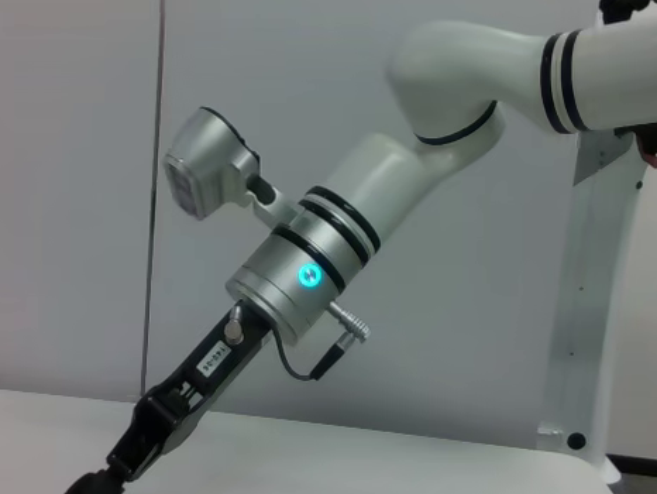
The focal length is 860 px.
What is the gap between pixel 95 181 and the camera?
0.795 m

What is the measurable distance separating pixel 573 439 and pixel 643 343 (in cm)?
76.7

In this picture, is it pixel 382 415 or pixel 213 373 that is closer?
pixel 213 373

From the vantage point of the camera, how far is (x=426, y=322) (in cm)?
80.3

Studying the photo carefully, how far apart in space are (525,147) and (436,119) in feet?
0.872

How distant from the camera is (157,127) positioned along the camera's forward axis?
0.787m

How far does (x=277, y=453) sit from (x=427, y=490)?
5.06 inches

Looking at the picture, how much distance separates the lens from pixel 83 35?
0.774 m

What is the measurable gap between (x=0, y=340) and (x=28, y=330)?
0.030 m

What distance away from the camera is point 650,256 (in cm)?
263.3

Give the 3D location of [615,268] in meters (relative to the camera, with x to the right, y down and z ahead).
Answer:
(0.642, 0.050, 1.986)

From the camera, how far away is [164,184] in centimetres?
79.3

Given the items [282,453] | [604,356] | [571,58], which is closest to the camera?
[571,58]

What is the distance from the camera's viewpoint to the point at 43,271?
0.808 metres

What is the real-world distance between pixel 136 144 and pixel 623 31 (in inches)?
18.28

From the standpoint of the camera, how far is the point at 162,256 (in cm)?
80.4

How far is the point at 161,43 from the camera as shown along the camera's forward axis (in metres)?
0.774

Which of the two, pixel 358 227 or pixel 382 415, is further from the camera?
pixel 382 415

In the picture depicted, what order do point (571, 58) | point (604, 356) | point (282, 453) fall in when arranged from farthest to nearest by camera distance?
point (604, 356) → point (282, 453) → point (571, 58)

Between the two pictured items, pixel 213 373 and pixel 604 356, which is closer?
pixel 213 373

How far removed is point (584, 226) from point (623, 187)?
0.118 m

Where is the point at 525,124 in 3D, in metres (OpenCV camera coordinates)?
(0.173, -0.108, 0.777)

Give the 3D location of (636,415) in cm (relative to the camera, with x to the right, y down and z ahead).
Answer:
(93.7, 51.7, 270.1)
